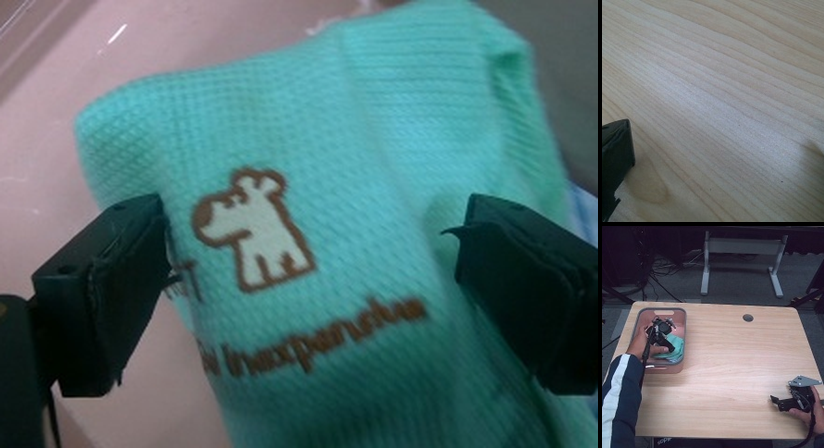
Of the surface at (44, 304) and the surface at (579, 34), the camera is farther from the surface at (579, 34).
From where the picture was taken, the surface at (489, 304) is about 3 inches away.
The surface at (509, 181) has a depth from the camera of 4 inches.
